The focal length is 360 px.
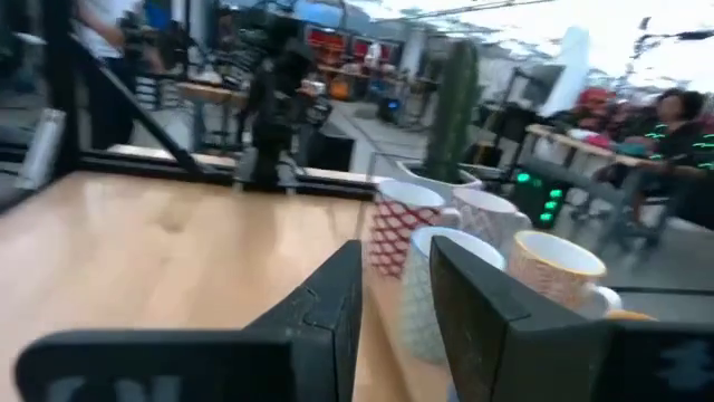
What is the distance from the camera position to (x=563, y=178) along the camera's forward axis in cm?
292.6

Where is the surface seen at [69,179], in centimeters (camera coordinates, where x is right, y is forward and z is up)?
(-48.7, 61.4, 3.9)

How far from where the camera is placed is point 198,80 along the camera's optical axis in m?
2.12

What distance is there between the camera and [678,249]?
12.287 ft

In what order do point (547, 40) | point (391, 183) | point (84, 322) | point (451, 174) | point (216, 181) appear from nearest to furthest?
point (84, 322) → point (391, 183) → point (451, 174) → point (216, 181) → point (547, 40)

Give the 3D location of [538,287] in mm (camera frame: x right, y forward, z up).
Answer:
(178, 353, -83)

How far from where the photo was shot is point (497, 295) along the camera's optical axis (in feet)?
0.23

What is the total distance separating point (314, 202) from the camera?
72.5cm

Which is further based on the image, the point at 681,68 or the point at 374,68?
the point at 374,68

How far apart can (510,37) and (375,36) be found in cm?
159.6

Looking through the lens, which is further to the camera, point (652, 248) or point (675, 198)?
point (652, 248)

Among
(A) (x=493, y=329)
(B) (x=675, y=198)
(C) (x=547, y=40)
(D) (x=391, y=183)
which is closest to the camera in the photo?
(A) (x=493, y=329)

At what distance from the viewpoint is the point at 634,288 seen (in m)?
2.72

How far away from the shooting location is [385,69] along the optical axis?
15.458 feet

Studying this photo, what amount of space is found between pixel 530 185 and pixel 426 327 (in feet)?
10.37

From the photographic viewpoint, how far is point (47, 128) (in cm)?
60.7

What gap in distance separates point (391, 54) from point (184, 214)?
4.55 meters

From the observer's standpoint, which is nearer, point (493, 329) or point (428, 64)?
point (493, 329)

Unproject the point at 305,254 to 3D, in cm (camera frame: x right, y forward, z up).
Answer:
(-7.4, 53.4, -7.6)

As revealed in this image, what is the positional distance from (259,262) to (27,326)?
235 mm

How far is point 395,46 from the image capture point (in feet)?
15.12

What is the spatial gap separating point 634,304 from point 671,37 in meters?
2.45

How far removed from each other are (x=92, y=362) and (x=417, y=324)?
32.9 cm
